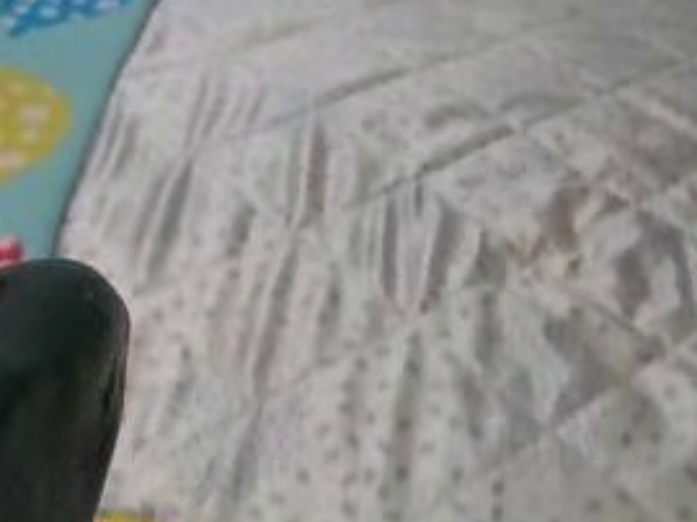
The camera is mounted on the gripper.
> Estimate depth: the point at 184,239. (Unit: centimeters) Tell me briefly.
Relative to the camera, the point at 184,239 sits at a depth of 58.7 cm.
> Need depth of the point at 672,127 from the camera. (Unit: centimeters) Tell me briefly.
The distance between the lens and the point at 672,127 is 73.0 cm.
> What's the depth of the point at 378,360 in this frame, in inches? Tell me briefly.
The distance from the camera to the point at 378,360 is 20.8 in.
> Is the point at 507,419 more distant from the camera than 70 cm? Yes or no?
No.
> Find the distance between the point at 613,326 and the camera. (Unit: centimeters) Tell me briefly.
From the lens, the point at 613,326 is about 56.3 cm away.
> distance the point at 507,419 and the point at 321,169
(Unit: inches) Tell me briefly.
The distance from the point at 507,419 to the point at 321,169 is 8.6 in.
